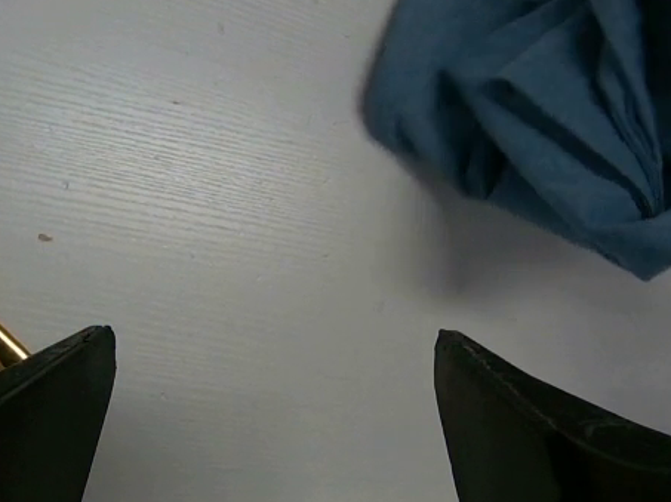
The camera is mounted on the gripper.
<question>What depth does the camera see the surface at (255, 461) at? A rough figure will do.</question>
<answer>13 in</answer>
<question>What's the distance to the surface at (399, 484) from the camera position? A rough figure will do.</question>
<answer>15 in</answer>
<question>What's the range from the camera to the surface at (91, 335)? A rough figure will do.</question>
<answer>5 in</answer>
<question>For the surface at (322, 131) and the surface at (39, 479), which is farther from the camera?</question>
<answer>the surface at (322, 131)</answer>
